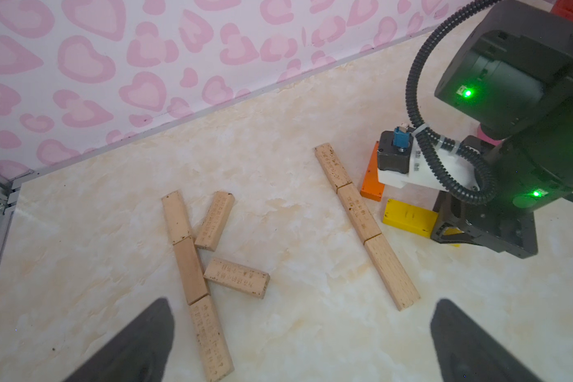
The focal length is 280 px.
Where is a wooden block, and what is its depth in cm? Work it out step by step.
Pixel: (240, 278)
Edges: (207, 267), (267, 286)
Apparent span = sqrt((267 - 207)**2 + (286 - 267)**2) = 63 px
True span ~ 7.7 cm
Distance = focal length * true span / apparent span = 280 * 7.7 / 63 = 34.2 cm
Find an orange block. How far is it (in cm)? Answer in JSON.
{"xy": [371, 191], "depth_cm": 37.1}
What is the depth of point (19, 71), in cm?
39.8
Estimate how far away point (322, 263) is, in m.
0.336
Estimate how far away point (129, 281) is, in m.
0.346
